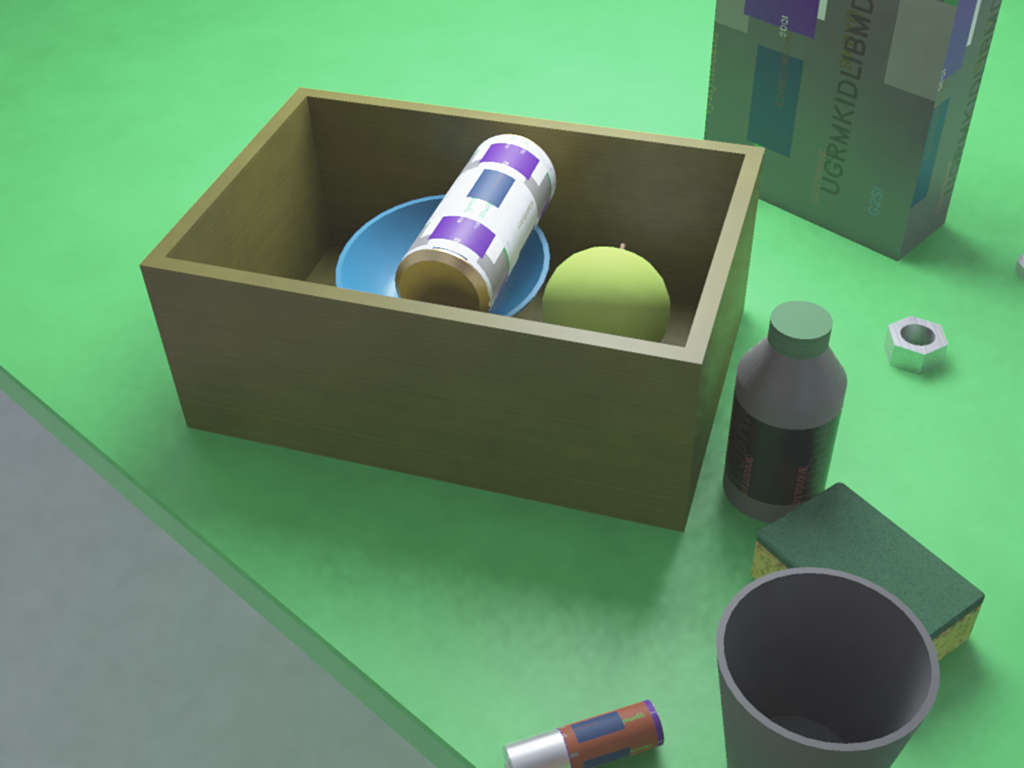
Which one is more distant from the lens: the cup at x=821, y=672 or the nut at x=915, y=345? -> The nut
how far past the spot at x=188, y=343 is the spot at x=184, y=675, depth-wise
Round it. -> 100 cm
How much is the distance from the bottle at x=784, y=414 to the nut at x=915, y=345? Round it. -> 18 cm
